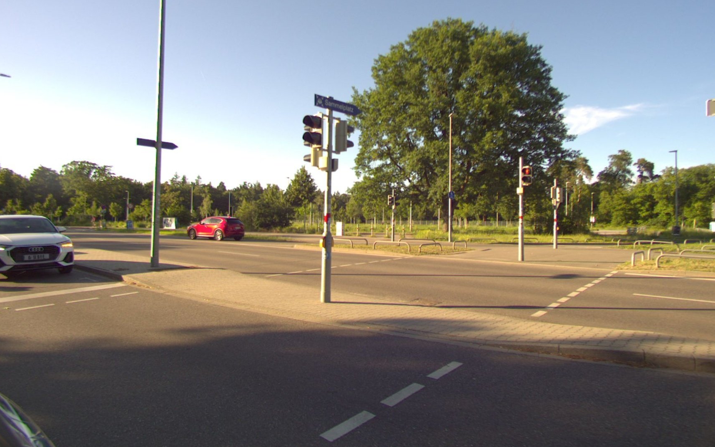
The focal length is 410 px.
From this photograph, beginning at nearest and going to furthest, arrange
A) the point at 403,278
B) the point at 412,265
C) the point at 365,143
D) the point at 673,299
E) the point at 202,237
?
the point at 673,299 → the point at 403,278 → the point at 412,265 → the point at 202,237 → the point at 365,143

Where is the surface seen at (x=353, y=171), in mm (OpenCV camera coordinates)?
(-354, -5285, 43194)

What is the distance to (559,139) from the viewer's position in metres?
39.3

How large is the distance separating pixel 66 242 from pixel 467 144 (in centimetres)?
3013

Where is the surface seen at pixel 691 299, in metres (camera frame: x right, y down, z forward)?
(5.76, 1.26, 7.33)

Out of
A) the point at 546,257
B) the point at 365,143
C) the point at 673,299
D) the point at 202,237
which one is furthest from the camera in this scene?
the point at 365,143

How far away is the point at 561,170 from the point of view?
1451 inches

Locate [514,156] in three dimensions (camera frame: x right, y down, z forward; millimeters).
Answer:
(14675, -6034, 38870)

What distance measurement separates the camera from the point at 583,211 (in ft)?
126

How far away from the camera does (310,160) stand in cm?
716

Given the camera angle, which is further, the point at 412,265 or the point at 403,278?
the point at 412,265

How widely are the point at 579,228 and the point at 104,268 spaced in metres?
39.3

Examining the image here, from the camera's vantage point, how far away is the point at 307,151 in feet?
23.9

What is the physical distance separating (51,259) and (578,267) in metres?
14.2

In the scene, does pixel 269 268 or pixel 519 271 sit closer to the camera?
pixel 519 271

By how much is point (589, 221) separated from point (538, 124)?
398 inches

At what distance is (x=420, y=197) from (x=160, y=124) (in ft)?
113

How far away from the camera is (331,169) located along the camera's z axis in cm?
714

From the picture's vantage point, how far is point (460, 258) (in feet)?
49.6

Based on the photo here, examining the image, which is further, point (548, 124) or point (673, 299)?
point (548, 124)

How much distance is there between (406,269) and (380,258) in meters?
3.48

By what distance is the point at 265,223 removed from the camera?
136ft

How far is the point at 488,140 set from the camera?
31.9 metres
